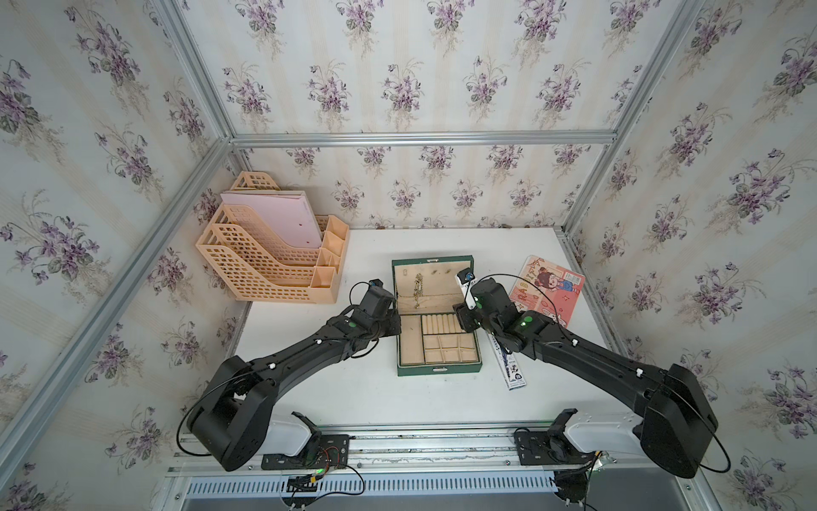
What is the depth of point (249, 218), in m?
0.952
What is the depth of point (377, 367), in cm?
88.1
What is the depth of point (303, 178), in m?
1.105
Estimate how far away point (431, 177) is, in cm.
111.4
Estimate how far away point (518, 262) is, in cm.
112.0
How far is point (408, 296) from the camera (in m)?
0.915
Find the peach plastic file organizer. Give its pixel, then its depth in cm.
(253, 269), 87.6 cm
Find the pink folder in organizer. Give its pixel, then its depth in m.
(293, 223), 0.970 m
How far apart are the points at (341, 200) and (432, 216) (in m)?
0.361
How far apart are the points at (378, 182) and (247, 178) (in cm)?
43.2
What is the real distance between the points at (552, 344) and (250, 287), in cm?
85.5
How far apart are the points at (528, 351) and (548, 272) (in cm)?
59.4
